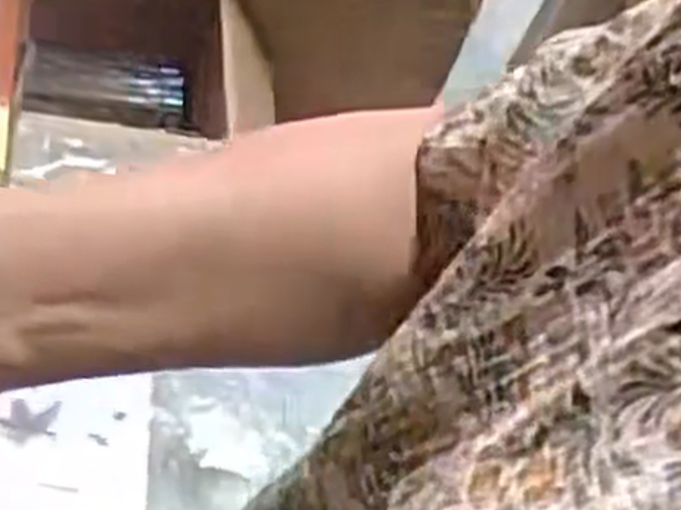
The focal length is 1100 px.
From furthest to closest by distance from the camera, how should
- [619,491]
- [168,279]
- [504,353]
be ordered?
[168,279] > [504,353] > [619,491]

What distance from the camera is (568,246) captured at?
11.88 inches

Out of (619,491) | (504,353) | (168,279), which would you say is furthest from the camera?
(168,279)

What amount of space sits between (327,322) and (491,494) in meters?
0.136

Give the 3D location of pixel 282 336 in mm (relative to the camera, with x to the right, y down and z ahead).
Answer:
(-20, 28, 378)

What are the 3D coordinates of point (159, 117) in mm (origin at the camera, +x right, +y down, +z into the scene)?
(-237, -181, 1435)

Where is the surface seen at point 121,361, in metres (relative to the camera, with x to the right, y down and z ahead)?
(-0.069, 0.034, 0.339)

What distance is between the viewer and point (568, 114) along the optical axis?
343 millimetres

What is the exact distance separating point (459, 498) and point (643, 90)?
0.112 metres

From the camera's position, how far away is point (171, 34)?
1426mm

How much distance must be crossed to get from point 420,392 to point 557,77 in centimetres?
10.3

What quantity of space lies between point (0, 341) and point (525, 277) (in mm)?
146

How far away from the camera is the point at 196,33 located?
142.8 cm

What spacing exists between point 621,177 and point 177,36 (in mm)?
1195

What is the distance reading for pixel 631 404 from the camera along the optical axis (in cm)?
24.7

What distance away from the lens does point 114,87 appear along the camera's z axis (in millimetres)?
1358

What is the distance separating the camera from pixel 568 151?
0.303 metres

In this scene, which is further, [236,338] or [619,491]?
[236,338]

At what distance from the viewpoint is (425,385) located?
0.326 metres

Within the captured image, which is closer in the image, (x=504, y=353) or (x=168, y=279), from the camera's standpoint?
(x=504, y=353)

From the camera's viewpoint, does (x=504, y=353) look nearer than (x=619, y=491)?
No

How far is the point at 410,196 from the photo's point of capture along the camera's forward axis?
392mm

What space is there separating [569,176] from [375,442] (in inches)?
3.86
